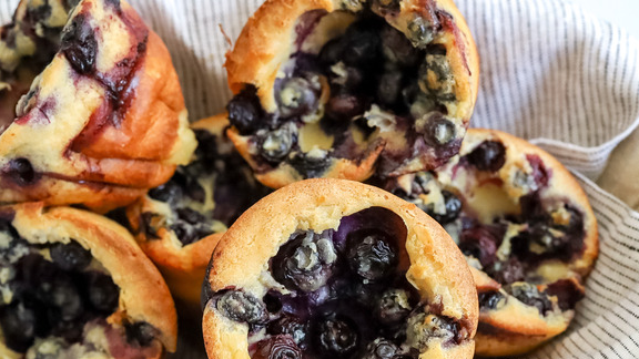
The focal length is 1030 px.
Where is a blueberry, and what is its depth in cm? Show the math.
Pixel: (304, 263)
Edge pixels: (275, 279), (332, 245)
Size in the image = sqrt((332 - 275)**2 + (279 - 245)**2) = 66 px
True size ~ 1.6 cm
Depth = focal length * true size / size in the image = 1030 * 1.6 / 66 = 25.0 cm
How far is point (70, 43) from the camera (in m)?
0.268
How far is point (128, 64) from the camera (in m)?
0.279
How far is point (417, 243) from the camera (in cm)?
24.7
